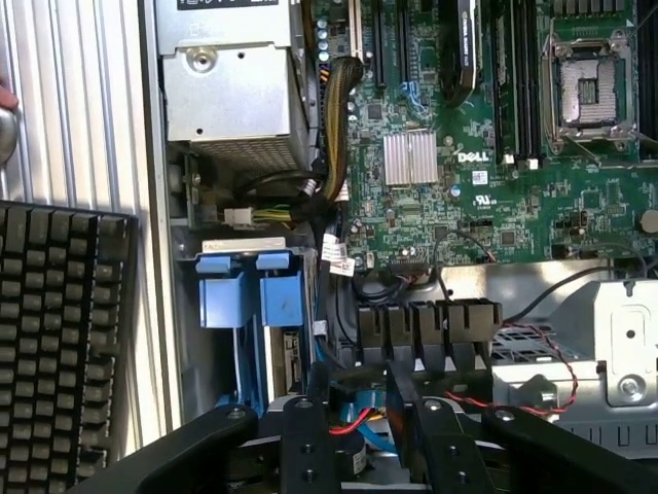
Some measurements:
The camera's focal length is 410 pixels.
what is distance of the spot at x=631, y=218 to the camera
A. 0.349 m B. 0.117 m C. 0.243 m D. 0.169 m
A.
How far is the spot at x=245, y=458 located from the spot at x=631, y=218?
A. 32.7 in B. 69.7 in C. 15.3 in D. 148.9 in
C.
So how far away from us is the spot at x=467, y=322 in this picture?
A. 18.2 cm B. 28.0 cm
B.
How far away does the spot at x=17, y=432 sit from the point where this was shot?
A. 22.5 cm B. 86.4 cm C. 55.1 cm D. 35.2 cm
D.
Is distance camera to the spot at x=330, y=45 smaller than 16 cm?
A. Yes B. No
B.
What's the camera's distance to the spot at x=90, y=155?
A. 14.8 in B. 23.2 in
A.
